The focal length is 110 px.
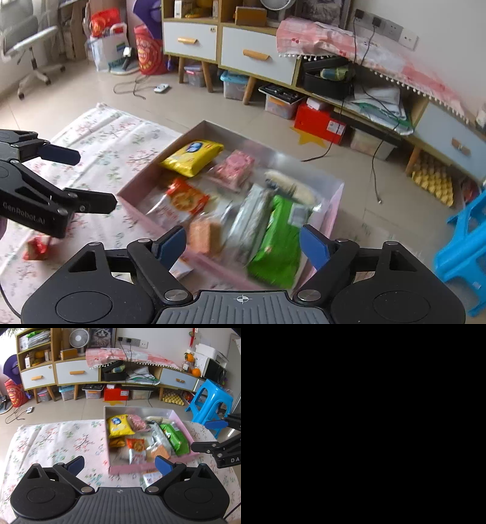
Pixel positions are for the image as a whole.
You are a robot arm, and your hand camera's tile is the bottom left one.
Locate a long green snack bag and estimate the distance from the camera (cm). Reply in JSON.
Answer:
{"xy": [175, 439], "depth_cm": 28.2}

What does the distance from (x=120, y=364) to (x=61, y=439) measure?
0.762 m

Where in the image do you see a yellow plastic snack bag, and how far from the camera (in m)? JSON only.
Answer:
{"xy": [119, 426], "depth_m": 0.279}

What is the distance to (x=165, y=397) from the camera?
1.138m

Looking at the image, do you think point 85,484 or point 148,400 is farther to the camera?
point 148,400

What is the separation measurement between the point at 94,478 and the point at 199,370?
1334mm

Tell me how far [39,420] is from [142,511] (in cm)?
102.0

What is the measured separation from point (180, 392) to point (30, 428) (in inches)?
64.27

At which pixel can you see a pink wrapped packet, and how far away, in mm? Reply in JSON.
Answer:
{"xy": [138, 422], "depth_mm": 309}

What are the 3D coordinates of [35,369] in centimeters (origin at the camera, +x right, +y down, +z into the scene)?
(-72.4, -52.6, 64.9)

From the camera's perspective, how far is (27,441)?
260mm

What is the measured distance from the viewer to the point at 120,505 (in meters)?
0.049

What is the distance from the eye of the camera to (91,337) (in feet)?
2.465

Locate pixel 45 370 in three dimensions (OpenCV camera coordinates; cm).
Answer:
(-61.7, -50.9, 68.9)

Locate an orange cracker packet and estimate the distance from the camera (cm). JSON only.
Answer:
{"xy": [135, 444], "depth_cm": 25.9}

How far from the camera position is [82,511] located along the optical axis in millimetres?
42

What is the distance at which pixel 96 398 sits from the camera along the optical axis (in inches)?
40.71

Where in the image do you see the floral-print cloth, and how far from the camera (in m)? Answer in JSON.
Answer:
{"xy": [52, 439], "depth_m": 0.279}

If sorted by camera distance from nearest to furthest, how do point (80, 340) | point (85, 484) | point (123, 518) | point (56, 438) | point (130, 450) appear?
point (123, 518)
point (85, 484)
point (130, 450)
point (56, 438)
point (80, 340)

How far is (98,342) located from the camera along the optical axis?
80.5cm

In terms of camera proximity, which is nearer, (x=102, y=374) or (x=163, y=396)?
(x=102, y=374)

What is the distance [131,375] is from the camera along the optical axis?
0.897 meters
